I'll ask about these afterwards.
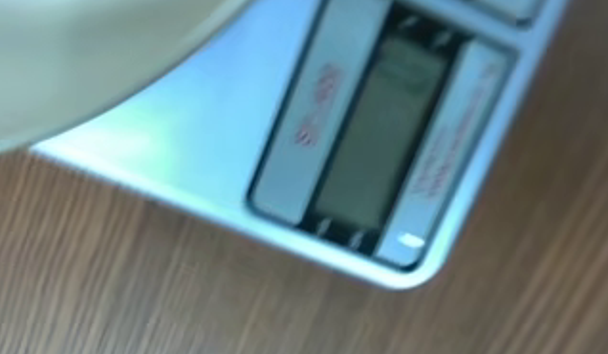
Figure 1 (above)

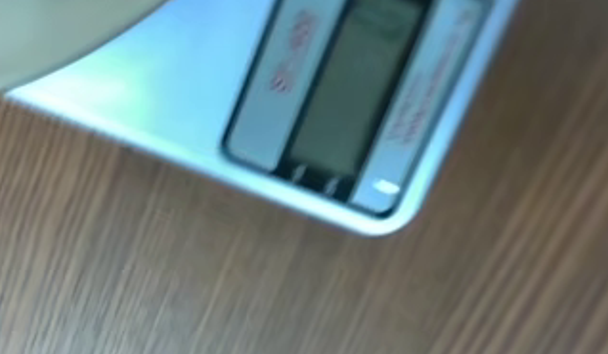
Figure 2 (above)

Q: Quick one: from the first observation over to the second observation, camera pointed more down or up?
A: Down.
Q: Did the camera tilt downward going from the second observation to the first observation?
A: No.
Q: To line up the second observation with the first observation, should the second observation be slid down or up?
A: Down.
